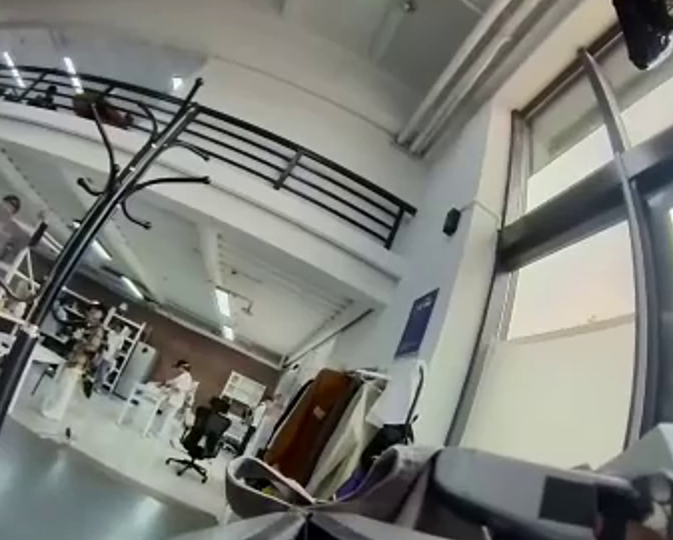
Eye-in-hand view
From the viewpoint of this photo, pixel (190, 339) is 5.15 m away.
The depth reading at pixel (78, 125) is 2.63 m.
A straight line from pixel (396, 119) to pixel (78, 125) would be 3.89 m long.
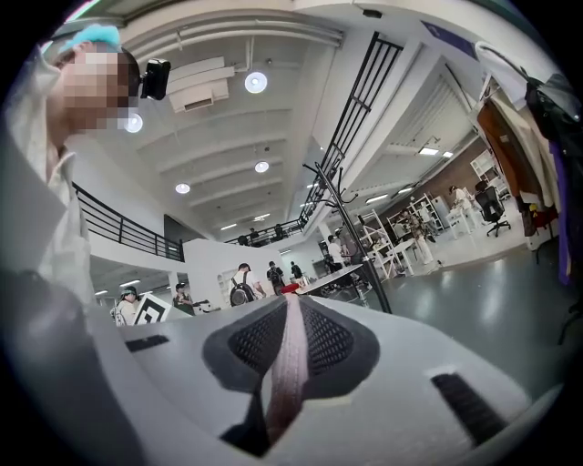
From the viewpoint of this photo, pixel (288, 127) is 4.96 m away.
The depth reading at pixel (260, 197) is 8.41 m.
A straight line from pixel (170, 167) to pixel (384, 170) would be 7.81 m long.
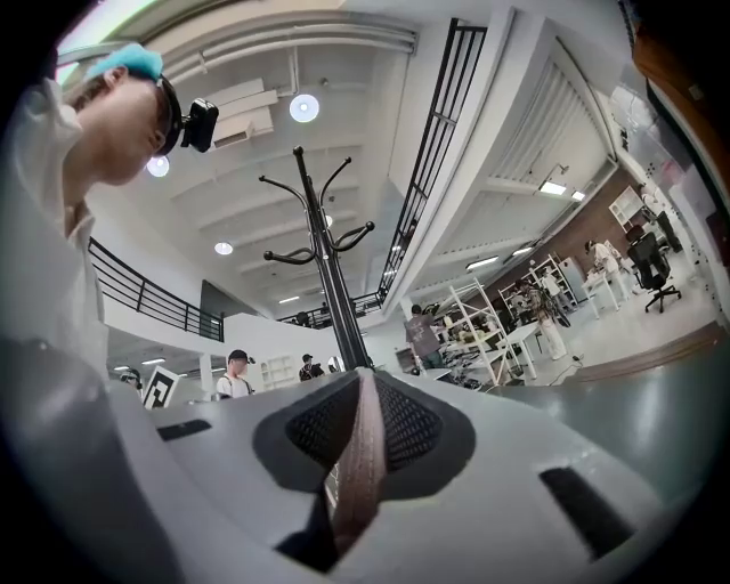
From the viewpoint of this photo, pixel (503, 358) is 2.27 m away.
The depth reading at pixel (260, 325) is 5.23 m.
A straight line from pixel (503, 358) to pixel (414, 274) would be 2.38 m long.
